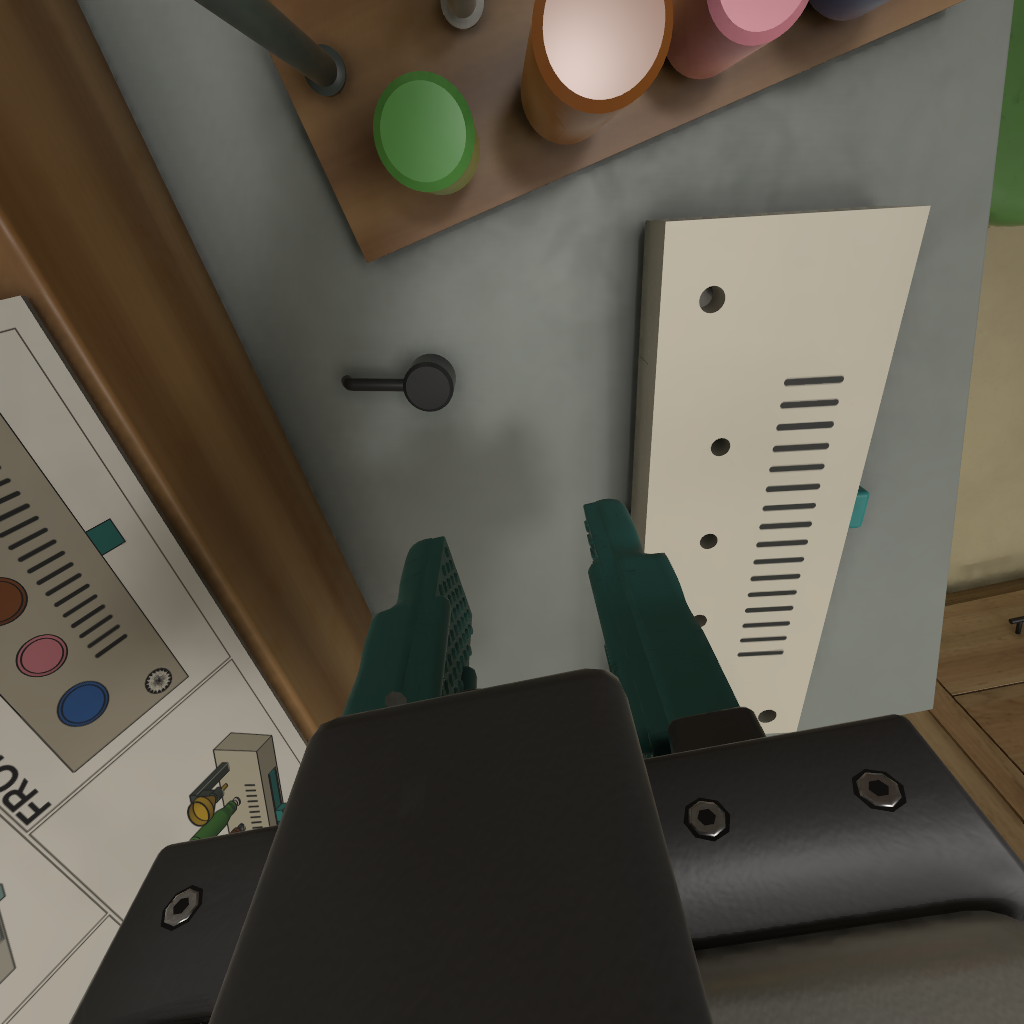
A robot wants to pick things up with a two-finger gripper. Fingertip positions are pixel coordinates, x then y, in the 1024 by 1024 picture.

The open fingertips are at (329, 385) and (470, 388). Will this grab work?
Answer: Yes

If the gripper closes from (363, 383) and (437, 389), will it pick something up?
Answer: No

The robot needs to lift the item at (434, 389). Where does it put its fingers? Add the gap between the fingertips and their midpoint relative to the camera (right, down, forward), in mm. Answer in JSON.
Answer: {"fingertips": [[407, 345], [422, 415]], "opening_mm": 41, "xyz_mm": [-56, -75, 330]}

